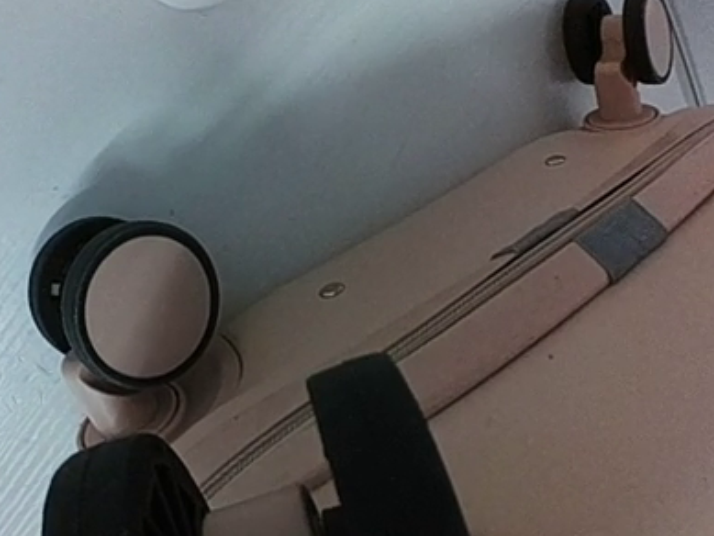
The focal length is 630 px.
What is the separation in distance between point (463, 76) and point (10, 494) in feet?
0.935

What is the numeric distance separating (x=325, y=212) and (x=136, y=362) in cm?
12.2

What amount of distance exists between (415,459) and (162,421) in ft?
0.486

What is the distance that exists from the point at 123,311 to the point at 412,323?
0.296 feet

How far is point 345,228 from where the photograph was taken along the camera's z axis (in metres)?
0.284

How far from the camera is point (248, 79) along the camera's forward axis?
0.241 m

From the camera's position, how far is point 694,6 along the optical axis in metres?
0.395

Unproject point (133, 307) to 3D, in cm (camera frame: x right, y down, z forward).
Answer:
(-6.7, 1.1, 17.9)

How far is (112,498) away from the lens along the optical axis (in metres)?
0.070

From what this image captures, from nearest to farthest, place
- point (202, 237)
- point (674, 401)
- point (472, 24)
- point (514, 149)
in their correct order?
point (674, 401) → point (202, 237) → point (472, 24) → point (514, 149)

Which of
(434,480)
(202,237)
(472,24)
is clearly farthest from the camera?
(472,24)

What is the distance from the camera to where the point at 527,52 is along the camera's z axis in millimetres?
317

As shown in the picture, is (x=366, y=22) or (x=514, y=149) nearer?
(x=366, y=22)

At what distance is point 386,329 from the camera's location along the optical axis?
206 mm

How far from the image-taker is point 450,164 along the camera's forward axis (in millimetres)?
308

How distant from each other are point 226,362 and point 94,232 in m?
0.068

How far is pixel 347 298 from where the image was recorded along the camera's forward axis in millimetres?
241

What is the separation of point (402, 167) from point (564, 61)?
0.128 meters

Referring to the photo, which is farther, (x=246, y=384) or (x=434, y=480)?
(x=246, y=384)

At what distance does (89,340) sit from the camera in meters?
0.171

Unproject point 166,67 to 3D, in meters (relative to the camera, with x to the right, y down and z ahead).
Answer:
(-0.071, -0.076, 0.221)

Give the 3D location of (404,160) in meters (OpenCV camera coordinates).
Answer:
(0.023, -0.050, 0.292)

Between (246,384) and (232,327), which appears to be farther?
(232,327)
